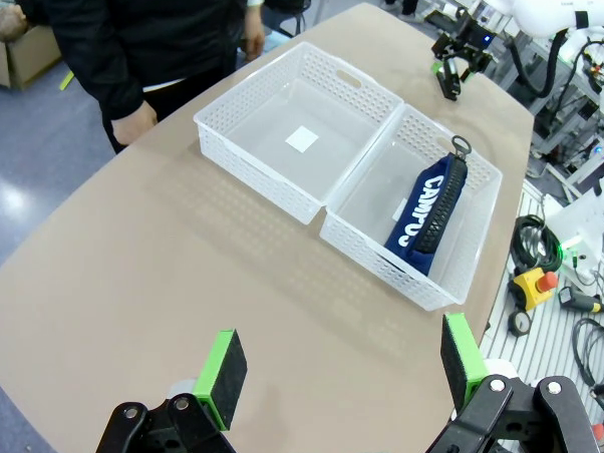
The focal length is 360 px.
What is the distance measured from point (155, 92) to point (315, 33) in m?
0.384

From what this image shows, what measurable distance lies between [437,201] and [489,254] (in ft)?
0.627

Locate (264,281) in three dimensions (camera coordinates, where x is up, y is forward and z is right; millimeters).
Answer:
(-69, 455, -48)

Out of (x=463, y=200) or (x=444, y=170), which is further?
(x=463, y=200)

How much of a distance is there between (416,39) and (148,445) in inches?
41.20

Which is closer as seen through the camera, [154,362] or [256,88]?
[154,362]

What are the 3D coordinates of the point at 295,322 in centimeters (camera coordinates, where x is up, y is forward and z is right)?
(-11.8, 43.9, -0.8)

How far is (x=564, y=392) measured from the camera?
0.242ft

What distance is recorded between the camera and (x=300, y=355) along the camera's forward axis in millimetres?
420

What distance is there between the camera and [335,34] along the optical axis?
77.7 centimetres

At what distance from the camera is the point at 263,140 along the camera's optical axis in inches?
22.08

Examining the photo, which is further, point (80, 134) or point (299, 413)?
point (80, 134)

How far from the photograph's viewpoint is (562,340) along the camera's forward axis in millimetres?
684

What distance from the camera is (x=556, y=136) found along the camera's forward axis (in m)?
1.971

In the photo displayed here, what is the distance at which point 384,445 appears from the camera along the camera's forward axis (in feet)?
1.261

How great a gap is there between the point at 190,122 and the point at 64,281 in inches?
12.13

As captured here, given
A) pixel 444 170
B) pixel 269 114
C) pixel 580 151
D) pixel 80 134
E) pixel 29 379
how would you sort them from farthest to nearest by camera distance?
1. pixel 580 151
2. pixel 80 134
3. pixel 269 114
4. pixel 444 170
5. pixel 29 379

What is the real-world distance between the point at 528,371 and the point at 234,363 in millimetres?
758

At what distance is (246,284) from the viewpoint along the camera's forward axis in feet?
1.464

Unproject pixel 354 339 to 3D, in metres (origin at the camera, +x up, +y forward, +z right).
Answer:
(-0.144, 0.446, 0.067)

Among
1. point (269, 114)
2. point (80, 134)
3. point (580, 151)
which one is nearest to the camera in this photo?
point (269, 114)

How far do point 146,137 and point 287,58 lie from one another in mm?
271

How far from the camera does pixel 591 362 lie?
67.2 centimetres
